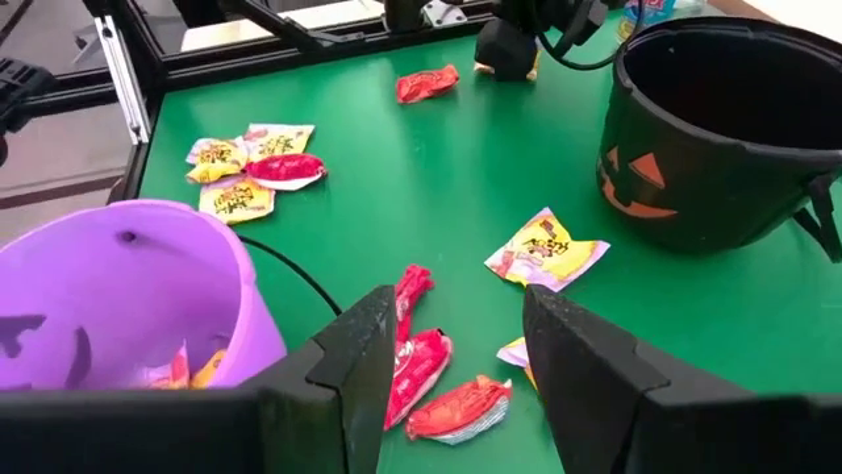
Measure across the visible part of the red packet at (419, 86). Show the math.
True size ~ 7.9 cm
Opposite edges: (396, 93), (457, 75)
Size in the image = sqrt((457 - 396)**2 + (93 - 75)**2) = 64 px
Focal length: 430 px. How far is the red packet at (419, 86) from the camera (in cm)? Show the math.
Distance from the camera = focal length * true size / size in the image = 430 * 7.9 / 64 = 53.1 cm
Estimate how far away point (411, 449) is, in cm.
28.9
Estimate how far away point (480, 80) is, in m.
0.552
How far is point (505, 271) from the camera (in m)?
0.366
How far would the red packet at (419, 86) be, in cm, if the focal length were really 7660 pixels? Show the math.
Distance from the camera = focal length * true size / size in the image = 7660 * 7.9 / 64 = 945.5 cm
